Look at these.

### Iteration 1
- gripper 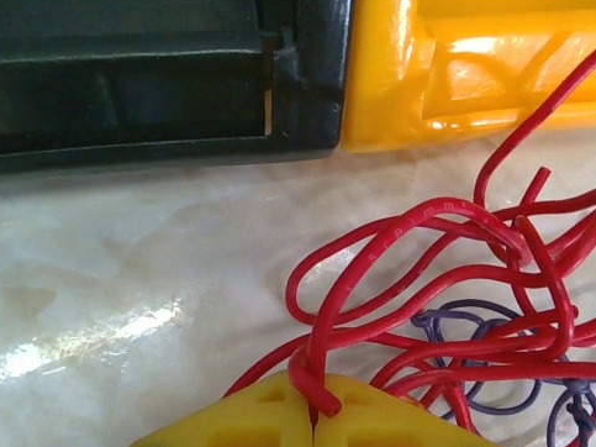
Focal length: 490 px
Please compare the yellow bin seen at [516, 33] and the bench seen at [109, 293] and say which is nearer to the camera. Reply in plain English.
the yellow bin


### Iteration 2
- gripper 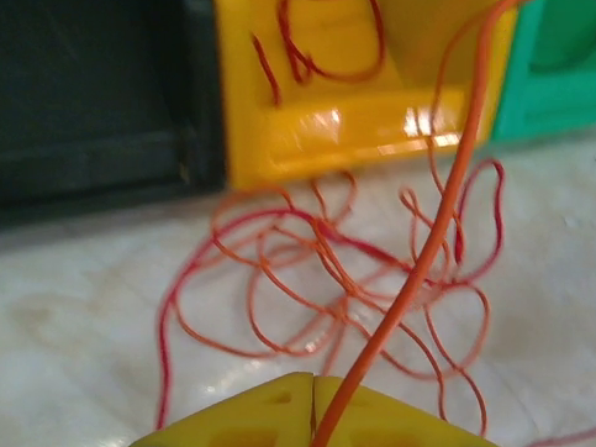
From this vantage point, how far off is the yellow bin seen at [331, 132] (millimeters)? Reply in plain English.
That's 187 mm.

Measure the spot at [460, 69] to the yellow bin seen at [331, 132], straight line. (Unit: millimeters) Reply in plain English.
Roughly 71 mm in a straight line.

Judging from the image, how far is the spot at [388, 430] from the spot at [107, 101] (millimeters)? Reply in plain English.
It's about 185 mm.


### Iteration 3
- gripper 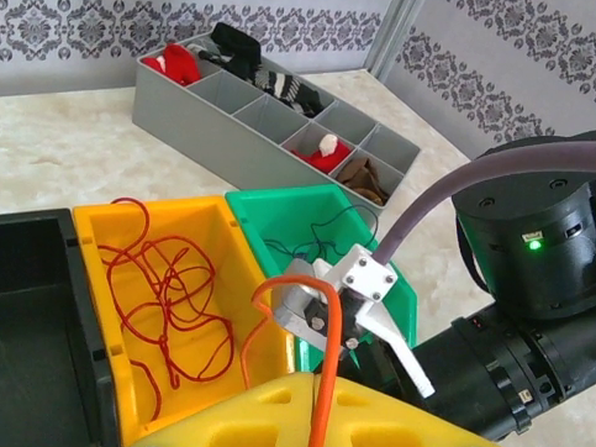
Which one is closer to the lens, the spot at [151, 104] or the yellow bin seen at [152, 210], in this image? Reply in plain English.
The nearer one is the yellow bin seen at [152, 210].


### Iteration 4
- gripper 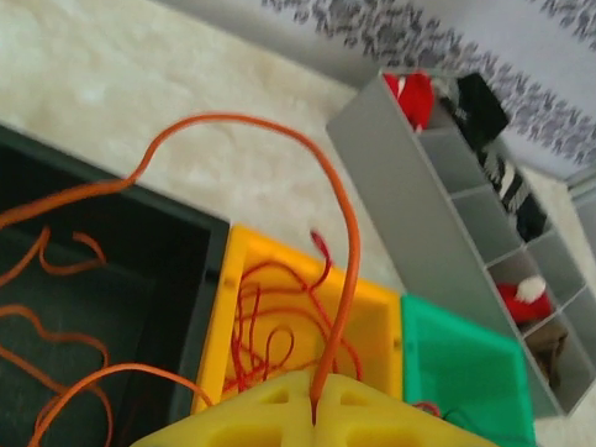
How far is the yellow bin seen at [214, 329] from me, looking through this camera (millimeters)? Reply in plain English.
Looks like 224 mm.

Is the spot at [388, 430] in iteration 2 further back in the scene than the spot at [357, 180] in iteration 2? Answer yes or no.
No.

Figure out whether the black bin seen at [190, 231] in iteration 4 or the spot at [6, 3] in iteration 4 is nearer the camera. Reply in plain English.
That would be the black bin seen at [190, 231] in iteration 4.

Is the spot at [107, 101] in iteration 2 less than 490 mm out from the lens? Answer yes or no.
Yes.

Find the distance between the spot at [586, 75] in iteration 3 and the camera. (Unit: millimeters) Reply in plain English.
Around 657 mm.

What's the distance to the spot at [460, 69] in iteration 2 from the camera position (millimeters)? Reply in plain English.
Depth: 210 mm.

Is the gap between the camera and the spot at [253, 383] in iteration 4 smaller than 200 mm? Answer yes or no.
No.

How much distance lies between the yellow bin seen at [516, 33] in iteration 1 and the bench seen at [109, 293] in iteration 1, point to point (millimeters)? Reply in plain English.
It comes to 111 mm.

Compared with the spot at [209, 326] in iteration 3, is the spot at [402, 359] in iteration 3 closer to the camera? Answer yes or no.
Yes.

